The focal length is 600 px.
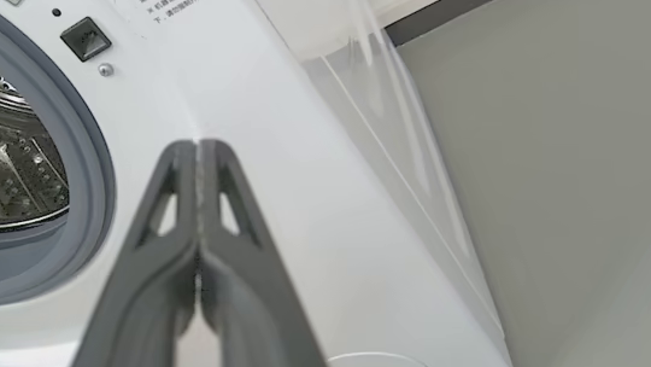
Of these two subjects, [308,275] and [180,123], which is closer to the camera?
[180,123]

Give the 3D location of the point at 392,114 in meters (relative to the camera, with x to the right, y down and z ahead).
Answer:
(0.060, -0.065, 0.573)

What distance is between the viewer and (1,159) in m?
0.734

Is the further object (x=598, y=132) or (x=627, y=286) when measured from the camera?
(x=598, y=132)

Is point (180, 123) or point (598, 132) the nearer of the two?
point (180, 123)

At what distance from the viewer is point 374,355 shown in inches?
20.64

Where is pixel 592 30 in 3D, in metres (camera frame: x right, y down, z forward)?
(0.336, -0.198, 0.829)

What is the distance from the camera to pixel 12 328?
0.513 metres

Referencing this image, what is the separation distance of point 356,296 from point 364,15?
1.351 ft

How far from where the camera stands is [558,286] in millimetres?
639

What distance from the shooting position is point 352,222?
408 millimetres

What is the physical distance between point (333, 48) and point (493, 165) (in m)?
0.395

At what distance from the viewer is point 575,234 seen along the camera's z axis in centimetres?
66.5

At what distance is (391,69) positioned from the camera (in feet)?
2.418

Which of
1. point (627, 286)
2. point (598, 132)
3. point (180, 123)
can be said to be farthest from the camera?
point (598, 132)

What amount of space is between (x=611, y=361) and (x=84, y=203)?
18.18 inches

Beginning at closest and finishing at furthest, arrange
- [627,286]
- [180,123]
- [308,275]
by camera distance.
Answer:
[180,123] → [308,275] → [627,286]

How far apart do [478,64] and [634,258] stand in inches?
14.61

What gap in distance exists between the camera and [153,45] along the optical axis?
0.299 meters

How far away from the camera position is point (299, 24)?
1.184 feet

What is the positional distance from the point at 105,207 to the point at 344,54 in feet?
0.708

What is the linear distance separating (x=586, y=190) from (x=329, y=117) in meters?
0.437

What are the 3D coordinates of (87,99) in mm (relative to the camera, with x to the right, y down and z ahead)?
(-146, -51, 344)
